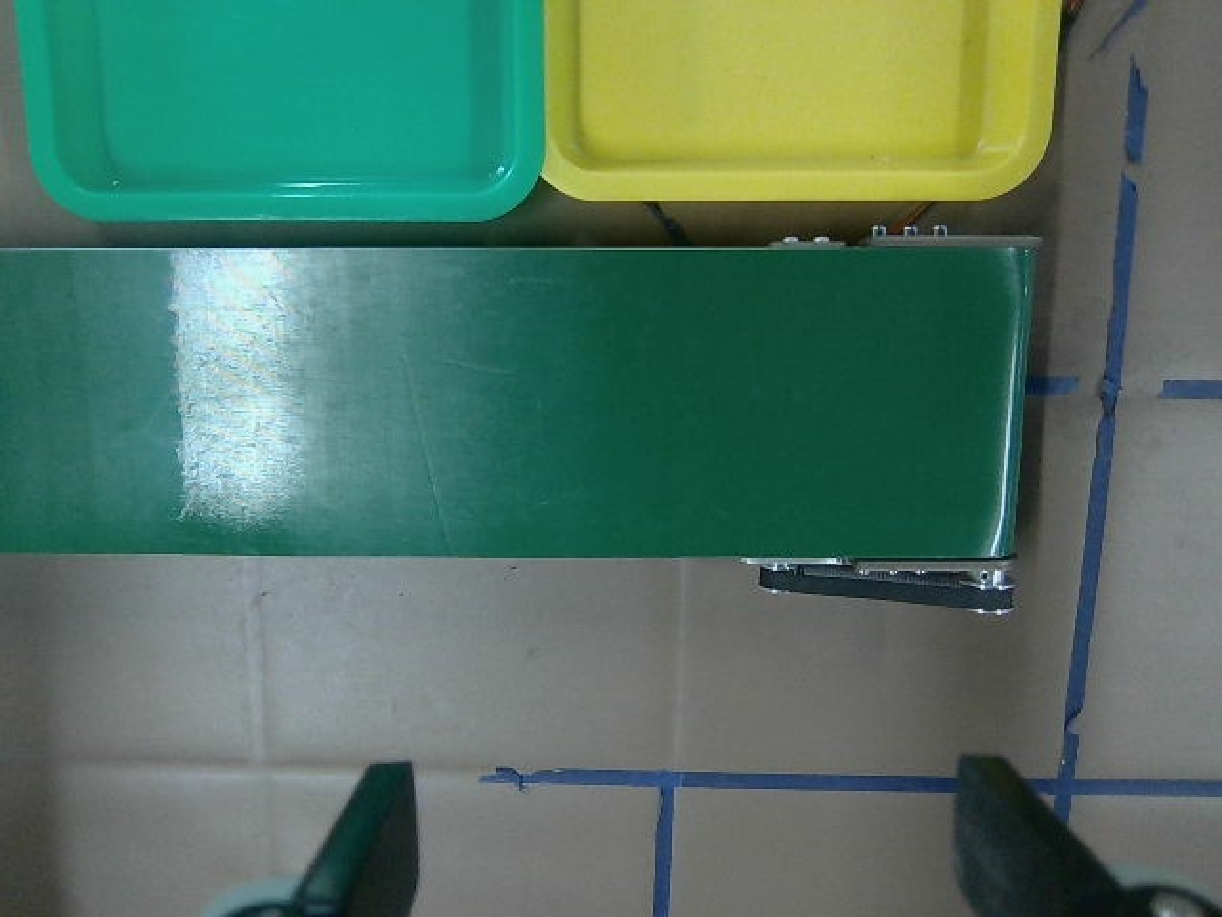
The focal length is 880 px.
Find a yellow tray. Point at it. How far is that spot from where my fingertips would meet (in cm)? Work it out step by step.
Where the fingertips would meet: pixel (681, 784), depth ~ 16.0 cm
Yellow tray: pixel (680, 100), depth ~ 46.3 cm
Ahead = object depth - fingertip depth = 46.3 - 16.0 = 30.3 cm
Right of the fingertips ~ 2.0 cm
Down from the fingertips ~ -24.5 cm
Straight-line distance = sqrt(ahead**2 + right**2 + down**2) = sqrt(30.3**2 + 2.0**2 + (-24.5)**2) = 39.0 cm
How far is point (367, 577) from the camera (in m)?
0.512
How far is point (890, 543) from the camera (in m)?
0.430
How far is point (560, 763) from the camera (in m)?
0.531
